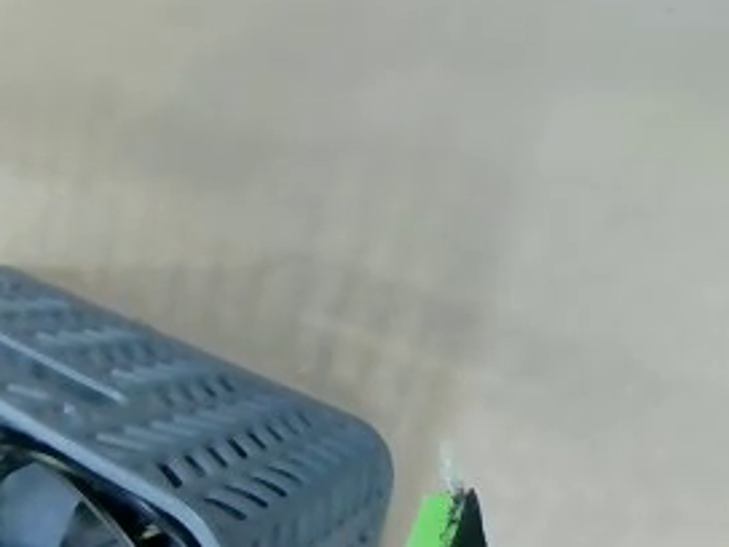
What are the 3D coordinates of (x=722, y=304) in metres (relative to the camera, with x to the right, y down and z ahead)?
(0.110, 0.010, 0.285)

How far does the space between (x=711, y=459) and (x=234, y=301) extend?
0.174 m

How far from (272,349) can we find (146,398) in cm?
7.0

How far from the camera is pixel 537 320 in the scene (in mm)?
308

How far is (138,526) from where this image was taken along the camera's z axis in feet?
1.088

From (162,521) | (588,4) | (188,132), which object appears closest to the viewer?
(588,4)

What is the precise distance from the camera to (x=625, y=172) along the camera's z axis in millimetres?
294

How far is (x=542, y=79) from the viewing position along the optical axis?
0.303 metres

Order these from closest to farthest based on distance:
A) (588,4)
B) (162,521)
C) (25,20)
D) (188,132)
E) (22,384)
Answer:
1. (22,384)
2. (588,4)
3. (162,521)
4. (188,132)
5. (25,20)

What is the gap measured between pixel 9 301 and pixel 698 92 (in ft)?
0.810

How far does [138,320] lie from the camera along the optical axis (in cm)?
36.9

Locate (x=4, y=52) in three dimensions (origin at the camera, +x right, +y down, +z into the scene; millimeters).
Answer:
(-156, -91, 391)

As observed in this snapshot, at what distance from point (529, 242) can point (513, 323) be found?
27 mm

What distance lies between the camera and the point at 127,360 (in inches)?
12.50

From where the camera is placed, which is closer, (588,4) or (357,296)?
(588,4)

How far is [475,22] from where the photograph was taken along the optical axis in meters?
0.310

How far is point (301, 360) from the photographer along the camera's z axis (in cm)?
34.2

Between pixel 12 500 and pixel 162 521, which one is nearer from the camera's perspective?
pixel 162 521

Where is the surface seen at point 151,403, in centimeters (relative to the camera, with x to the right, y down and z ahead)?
(-6.4, 3.9, 28.3)

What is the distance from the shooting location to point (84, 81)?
37.3cm

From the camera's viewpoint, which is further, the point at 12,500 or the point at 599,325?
the point at 12,500

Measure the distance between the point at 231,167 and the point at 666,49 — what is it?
0.158 metres
